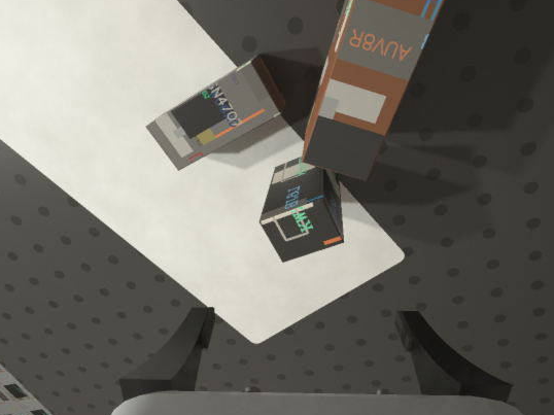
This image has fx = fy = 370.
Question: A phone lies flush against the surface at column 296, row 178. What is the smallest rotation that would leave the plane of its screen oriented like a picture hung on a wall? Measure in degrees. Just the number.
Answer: 0

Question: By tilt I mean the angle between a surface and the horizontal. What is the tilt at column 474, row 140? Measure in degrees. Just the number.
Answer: 0

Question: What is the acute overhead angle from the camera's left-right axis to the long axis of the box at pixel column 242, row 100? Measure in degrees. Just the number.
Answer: 31

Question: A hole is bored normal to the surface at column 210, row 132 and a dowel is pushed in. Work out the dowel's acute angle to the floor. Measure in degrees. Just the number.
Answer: 90

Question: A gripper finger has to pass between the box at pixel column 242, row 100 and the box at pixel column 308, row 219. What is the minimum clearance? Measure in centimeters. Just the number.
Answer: 4.3

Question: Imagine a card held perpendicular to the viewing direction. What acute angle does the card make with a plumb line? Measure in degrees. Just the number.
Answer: 60

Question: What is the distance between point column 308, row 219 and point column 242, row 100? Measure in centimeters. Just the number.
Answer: 9.4

